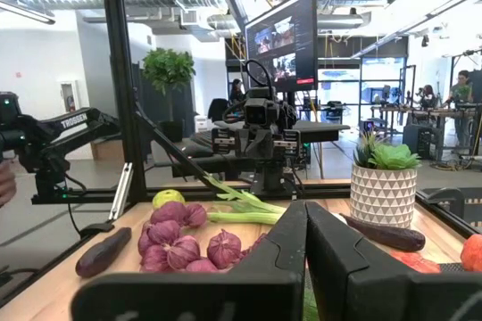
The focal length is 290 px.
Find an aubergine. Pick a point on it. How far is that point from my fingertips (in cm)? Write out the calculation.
Where the fingertips would meet: pixel (308, 212), depth: about 10.9 cm
Aubergine: pixel (98, 258), depth: about 45.0 cm
Forward = object depth - fingertip depth = 45.0 - 10.9 = 34.1 cm
Right of the fingertips: about -29.5 cm
Down from the fingertips: about 13.1 cm
Distance = sqrt(forward^2 + right^2 + down^2) = sqrt(34.1^2 + (-29.5)^2 + 13.1^2) = 47.0 cm
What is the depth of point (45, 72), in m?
4.749
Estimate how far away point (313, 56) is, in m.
1.081
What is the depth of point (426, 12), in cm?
516.3
